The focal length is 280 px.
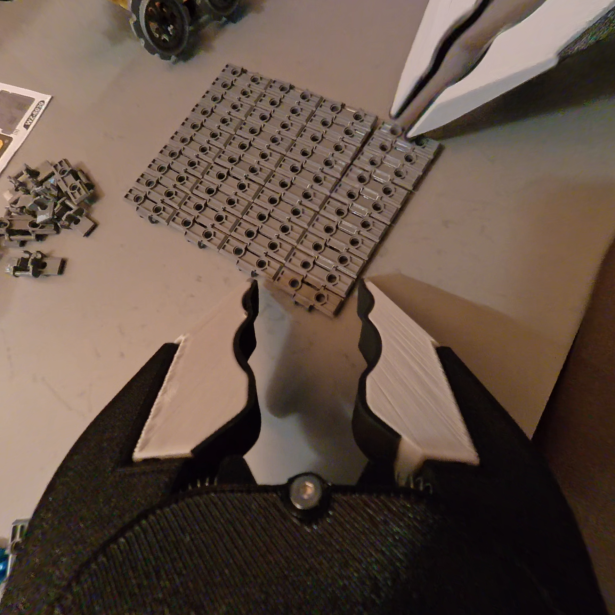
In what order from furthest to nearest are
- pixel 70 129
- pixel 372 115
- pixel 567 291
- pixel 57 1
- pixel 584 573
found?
pixel 57 1 → pixel 70 129 → pixel 372 115 → pixel 567 291 → pixel 584 573

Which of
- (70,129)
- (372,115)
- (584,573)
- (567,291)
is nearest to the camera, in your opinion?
(584,573)

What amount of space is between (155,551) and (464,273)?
161 millimetres

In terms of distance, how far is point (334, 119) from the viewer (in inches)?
6.90

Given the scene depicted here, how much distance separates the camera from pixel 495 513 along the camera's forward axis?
0.051 m

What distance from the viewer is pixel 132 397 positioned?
0.245 ft

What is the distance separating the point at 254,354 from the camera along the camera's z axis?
0.151m

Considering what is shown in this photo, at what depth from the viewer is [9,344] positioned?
170mm

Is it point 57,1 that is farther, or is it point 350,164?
point 57,1

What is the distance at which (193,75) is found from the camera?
208mm

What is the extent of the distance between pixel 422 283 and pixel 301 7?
22.7 centimetres

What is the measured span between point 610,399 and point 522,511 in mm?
109

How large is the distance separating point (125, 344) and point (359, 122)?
0.626 feet

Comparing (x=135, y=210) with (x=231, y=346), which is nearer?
(x=231, y=346)

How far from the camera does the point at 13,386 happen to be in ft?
0.534

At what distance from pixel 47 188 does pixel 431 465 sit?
0.849ft

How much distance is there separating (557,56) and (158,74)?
9.58 inches

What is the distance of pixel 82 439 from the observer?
0.064 meters

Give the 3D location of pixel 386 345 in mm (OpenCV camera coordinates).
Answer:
(26, 13, 92)

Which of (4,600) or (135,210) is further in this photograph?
(135,210)

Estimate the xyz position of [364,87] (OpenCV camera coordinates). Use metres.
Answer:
(0.037, -0.144, 0.187)

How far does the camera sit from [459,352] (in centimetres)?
13.9

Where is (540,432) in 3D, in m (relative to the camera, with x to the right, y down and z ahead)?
(0.109, 0.059, 0.128)
